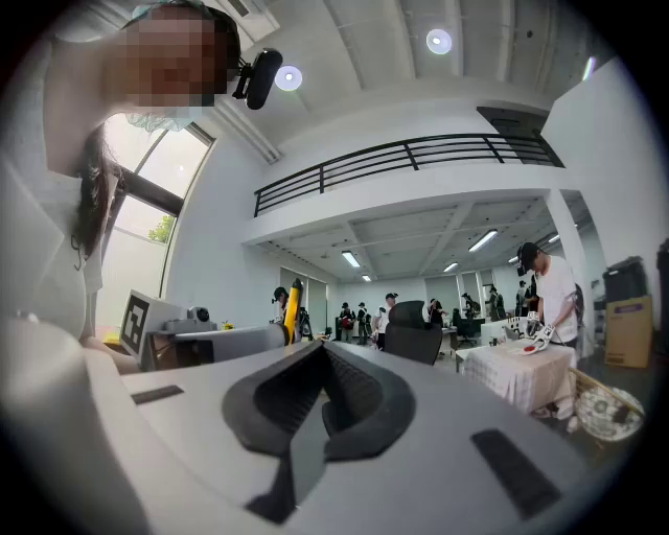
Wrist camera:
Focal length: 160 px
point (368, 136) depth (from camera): 243 centimetres.
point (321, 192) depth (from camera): 243 centimetres.
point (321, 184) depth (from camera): 245 centimetres.
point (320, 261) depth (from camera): 447 centimetres.
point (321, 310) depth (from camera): 501 centimetres.
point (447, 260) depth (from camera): 445 centimetres.
